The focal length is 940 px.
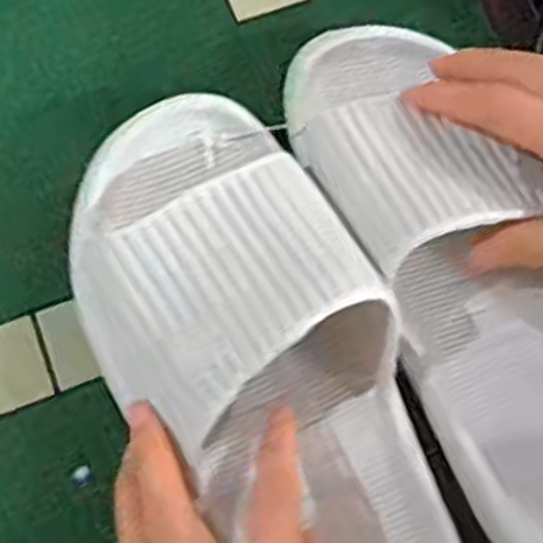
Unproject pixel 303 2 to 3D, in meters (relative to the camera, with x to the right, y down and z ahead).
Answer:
(0.017, -0.141, 0.487)

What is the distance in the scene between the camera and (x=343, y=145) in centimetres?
40.6

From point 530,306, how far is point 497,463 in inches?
2.75

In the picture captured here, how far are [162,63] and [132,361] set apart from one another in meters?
0.171

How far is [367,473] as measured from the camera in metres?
0.396

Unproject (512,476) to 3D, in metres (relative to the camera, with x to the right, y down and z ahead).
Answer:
(0.103, 0.087, 0.399)

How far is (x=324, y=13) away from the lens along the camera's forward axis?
19.07 inches

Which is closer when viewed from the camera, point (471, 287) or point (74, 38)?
point (471, 287)

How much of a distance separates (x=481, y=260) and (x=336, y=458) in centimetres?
10.3

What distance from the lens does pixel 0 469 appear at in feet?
1.363

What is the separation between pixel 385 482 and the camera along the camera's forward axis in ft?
1.292

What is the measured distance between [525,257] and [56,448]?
21.8 cm

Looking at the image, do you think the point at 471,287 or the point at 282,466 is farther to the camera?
the point at 471,287

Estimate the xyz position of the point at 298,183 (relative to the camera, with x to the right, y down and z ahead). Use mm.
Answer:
(12, -38, 402)

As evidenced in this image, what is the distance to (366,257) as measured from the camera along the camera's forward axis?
381 mm

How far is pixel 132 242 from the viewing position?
1.300ft

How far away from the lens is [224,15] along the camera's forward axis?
1.597 feet

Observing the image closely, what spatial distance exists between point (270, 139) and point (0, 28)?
0.153 metres

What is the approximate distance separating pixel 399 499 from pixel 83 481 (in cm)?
13.5

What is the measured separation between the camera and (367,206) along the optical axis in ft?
1.275

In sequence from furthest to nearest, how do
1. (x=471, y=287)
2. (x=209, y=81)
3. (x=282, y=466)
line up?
(x=209, y=81) > (x=471, y=287) > (x=282, y=466)

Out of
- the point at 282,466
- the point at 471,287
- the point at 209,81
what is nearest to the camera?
the point at 282,466

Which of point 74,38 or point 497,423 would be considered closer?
point 497,423
